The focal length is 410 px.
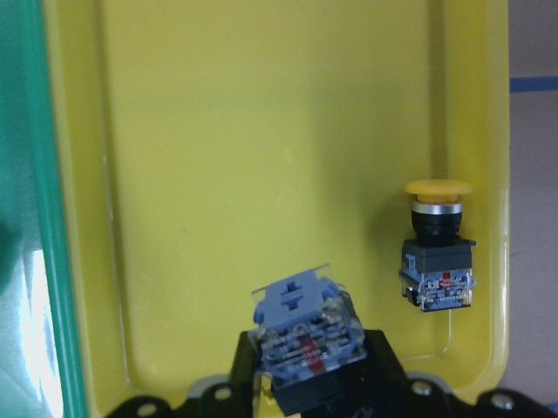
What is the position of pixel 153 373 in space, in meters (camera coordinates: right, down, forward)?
(-0.079, 0.102, 0.252)

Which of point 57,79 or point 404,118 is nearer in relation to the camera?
point 57,79

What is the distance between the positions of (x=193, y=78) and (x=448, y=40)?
16.3cm

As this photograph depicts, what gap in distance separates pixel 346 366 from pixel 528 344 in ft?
0.735

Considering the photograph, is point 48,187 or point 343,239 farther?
point 343,239

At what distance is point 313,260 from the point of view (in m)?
0.260

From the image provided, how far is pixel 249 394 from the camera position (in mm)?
118

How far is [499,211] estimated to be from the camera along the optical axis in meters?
0.245

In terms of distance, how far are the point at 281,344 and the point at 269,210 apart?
4.85 inches

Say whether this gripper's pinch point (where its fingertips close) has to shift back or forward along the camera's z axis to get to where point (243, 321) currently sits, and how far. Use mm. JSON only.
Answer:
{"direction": "forward", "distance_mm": 97}

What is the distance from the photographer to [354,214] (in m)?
0.261

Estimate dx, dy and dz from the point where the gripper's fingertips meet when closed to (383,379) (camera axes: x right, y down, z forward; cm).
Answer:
(2.0, -0.5, -3.5)

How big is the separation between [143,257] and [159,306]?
0.033m

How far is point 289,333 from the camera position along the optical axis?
141 mm

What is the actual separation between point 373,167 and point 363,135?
2.2cm

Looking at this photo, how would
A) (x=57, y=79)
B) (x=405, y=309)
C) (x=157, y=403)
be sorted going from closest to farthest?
(x=157, y=403), (x=57, y=79), (x=405, y=309)

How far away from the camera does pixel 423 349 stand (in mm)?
277

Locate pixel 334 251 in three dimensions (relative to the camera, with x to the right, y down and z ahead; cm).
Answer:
(3.5, 2.7, 26.2)

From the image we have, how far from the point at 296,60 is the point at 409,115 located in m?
0.080

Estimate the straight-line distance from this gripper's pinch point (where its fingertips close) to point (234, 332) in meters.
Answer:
0.107

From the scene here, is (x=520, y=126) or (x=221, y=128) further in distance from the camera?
(x=520, y=126)

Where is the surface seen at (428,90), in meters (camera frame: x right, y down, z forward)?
(0.095, -0.077, 0.261)

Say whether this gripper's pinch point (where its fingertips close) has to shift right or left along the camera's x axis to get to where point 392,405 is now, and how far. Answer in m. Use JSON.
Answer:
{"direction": "right", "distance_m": 0.020}

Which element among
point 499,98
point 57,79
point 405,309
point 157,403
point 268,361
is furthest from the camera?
point 405,309

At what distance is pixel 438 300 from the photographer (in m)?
0.246

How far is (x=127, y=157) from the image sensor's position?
0.238 metres

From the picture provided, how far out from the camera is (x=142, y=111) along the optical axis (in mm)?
237
